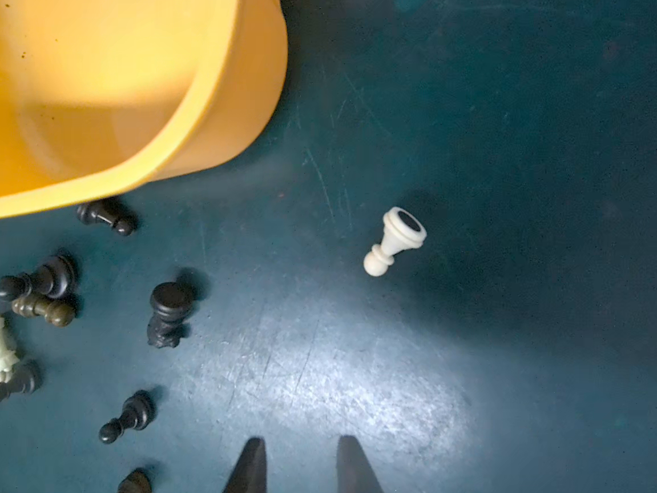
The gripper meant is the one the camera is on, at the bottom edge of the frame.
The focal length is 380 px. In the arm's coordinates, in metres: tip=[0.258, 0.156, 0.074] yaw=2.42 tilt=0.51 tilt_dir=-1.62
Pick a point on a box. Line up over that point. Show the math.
Box: at (244, 86)
Where the gripper would land: (344, 366)
Offset right in the picture ≈ -0.019 m
Offset up in the picture ≈ 0.091 m
Picture right, in the arm's axes = (cos(yaw), sin(yaw)) = (cos(2.42), sin(2.42)) = (-0.751, 0.661)
Picture up, in the arm's axes = (-sin(yaw), cos(yaw)) = (-0.661, -0.751)
Move = offset right * picture right + offset up * picture up = -0.019 * (-0.751, 0.661) + 0.091 * (-0.661, -0.751) = (-0.046, -0.081) m
Target = tip + move = (0.258, 0.156) + (-0.046, -0.081) = (0.212, 0.075) m
Length of the move = sqrt((-0.046)^2 + (-0.081)^2) = 0.093 m
Lined up already (within 0.02 m)? 0.093 >= 0.02, so no
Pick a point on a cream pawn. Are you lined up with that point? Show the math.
Cream pawn: at (392, 237)
Where the gripper would land: (344, 366)
Offset right in the picture ≈ 0.019 m
Offset up in the picture ≈ 0.050 m
Picture right, in the arm's axes = (cos(yaw), sin(yaw)) = (cos(2.42), sin(2.42)) = (-0.751, 0.661)
Picture up, in the arm's axes = (-sin(yaw), cos(yaw)) = (-0.661, -0.751)
Move = offset right * picture right + offset up * picture up = 0.019 * (-0.751, 0.661) + 0.050 * (-0.661, -0.751) = (-0.047, -0.025) m
Target = tip + move = (0.258, 0.156) + (-0.047, -0.025) = (0.211, 0.131) m
Length of the move = sqrt((-0.047)^2 + (-0.025)^2) = 0.053 m
Lined up (within 0.02 m)? 0.053 >= 0.02, so no
